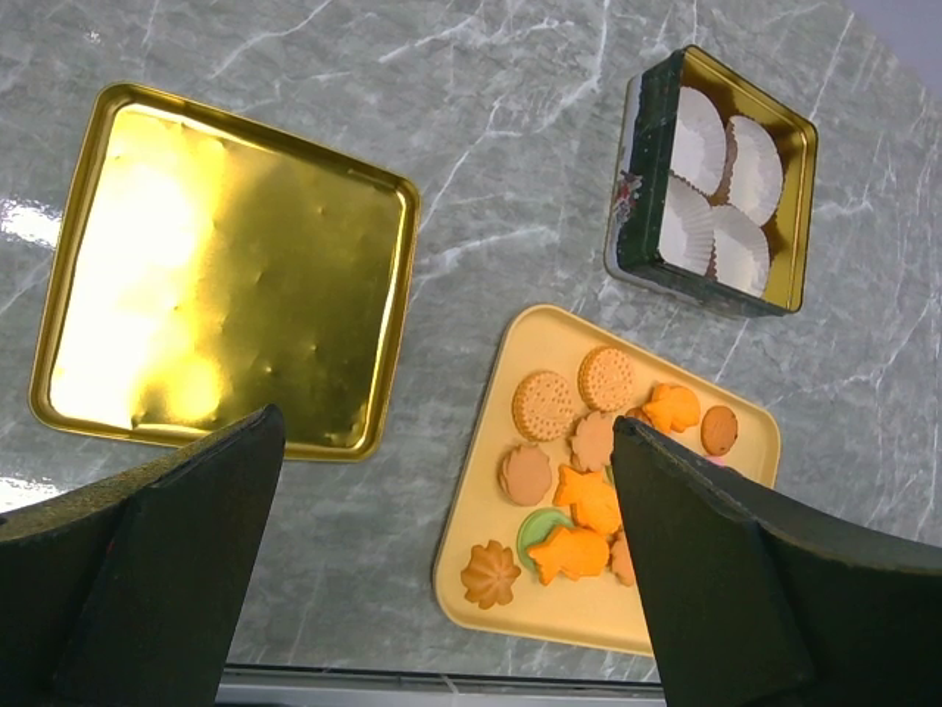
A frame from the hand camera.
(1) To slip past the tray @ <233, 264> without contact, should the gripper travel along the left or right part of the frame?
Solution: right
(2) Swiping the orange cookie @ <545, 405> toward the gripper: right or left, from the camera's view?
Solution: left
